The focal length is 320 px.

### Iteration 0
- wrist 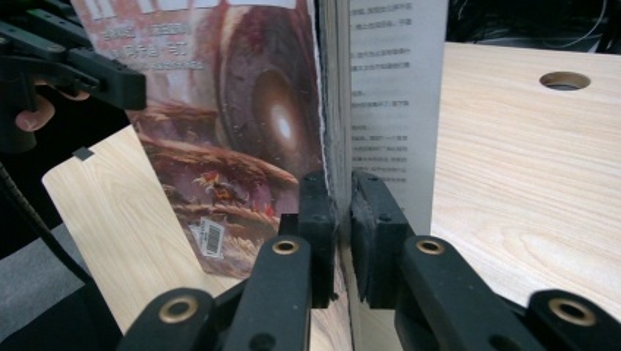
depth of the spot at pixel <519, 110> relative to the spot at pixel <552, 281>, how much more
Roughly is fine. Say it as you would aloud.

Fourteen centimetres.

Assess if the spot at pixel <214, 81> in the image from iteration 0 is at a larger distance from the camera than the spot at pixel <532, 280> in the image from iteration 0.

No.


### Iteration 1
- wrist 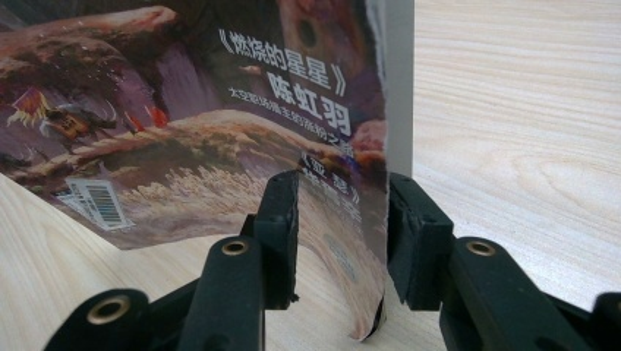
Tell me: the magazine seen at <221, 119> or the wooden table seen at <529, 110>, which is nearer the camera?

The magazine.

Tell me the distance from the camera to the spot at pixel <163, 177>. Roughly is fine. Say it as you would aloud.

Fifteen centimetres.

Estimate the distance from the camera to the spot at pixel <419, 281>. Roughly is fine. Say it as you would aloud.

Seven centimetres.

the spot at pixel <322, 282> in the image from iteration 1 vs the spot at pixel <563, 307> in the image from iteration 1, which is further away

The spot at pixel <322, 282> in the image from iteration 1.

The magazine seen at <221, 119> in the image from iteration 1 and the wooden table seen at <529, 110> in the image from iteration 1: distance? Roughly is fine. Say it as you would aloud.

Nineteen centimetres.

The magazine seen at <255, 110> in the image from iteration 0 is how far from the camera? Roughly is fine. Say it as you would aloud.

Seventeen centimetres.

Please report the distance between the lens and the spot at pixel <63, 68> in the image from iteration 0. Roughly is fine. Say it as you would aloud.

Seventeen centimetres.

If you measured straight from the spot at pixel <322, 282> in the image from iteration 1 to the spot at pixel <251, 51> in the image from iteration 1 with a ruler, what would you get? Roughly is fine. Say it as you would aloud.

Twelve centimetres.

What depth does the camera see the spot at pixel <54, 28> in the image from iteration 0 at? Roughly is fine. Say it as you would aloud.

Nineteen centimetres.

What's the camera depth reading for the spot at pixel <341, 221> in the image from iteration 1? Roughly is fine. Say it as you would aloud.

Nine centimetres.

